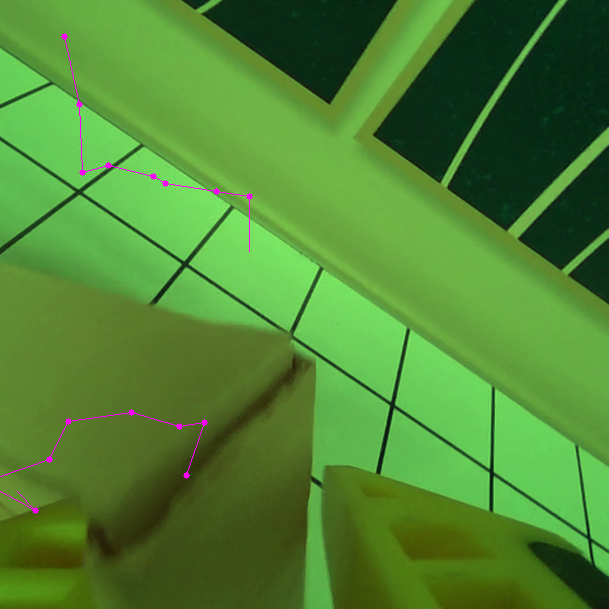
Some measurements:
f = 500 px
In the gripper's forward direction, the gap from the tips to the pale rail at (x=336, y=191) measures 15.1 inches.
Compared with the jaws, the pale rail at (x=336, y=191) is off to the right.
